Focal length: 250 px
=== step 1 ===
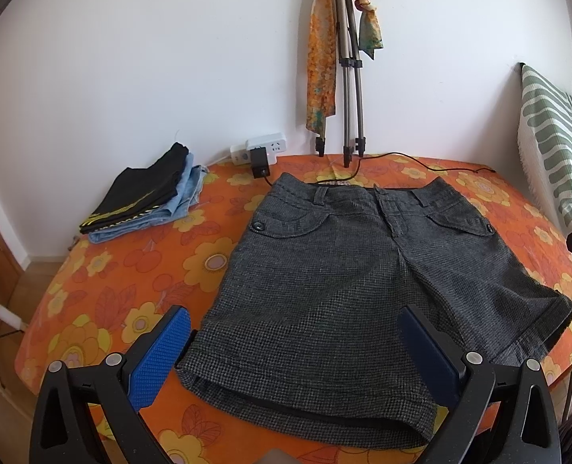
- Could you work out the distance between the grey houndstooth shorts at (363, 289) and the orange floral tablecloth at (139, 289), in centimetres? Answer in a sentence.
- My estimate is 30.7 cm.
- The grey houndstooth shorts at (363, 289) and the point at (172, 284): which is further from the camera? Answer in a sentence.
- The point at (172, 284) is deeper.
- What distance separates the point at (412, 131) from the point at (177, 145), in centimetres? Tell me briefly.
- Straight line: 61.9 cm.
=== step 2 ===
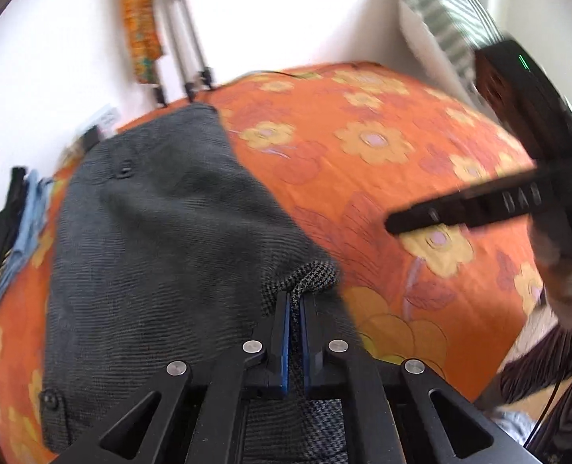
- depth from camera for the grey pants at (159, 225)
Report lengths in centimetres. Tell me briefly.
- Around 18.2 cm.
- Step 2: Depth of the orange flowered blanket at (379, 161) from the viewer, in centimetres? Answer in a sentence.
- It's 26.4 cm away.
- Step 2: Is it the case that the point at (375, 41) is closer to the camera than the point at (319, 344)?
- no
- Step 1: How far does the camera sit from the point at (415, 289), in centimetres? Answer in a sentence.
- I'd say 23.5 cm.
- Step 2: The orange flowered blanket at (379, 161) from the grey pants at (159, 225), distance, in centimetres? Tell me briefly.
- About 23.9 cm apart.
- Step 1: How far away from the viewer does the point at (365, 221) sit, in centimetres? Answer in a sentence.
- The depth is 36.5 cm.
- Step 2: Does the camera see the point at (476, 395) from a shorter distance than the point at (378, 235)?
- yes
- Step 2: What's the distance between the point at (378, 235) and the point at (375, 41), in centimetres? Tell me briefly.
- Roughly 71.0 cm in a straight line.
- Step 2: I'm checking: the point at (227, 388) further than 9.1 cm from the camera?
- no
